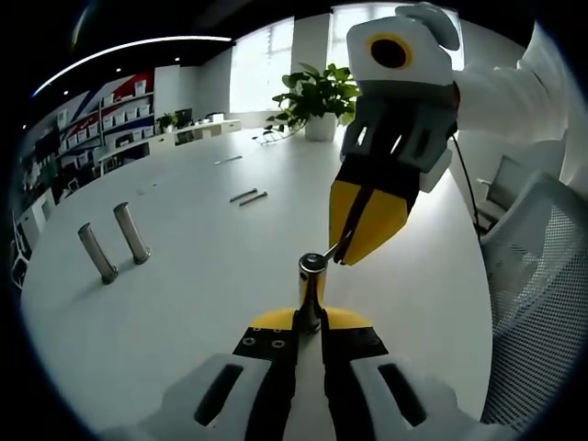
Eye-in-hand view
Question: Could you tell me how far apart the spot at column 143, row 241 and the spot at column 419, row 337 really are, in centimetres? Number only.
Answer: 30.2

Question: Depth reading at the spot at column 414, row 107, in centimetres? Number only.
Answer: 10.5

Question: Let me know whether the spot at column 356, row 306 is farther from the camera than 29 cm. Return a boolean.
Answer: False

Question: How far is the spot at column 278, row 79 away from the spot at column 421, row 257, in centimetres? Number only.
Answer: 351.2

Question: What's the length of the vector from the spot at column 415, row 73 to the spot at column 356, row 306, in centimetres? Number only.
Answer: 17.0

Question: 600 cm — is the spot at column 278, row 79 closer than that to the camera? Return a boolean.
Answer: True

